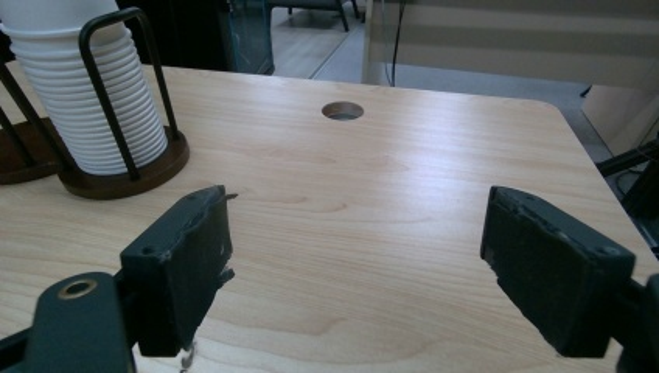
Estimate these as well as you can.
With the spot at pixel (394, 261) as zero, what's the depth of the spot at pixel (359, 80) (cm)?
195.9 cm
Estimate the camera's range to the spot at pixel (358, 226). I need it in cm.
25.0 cm
So how far away from us is the spot at pixel (341, 134) in this picture (cm)?
35.4 cm
hey which is further back, the spot at pixel (499, 306) or the spot at pixel (345, 31)
The spot at pixel (345, 31)
Looking at this photo, what's the depth of the spot at pixel (440, 319) (cm)?
19.3 cm
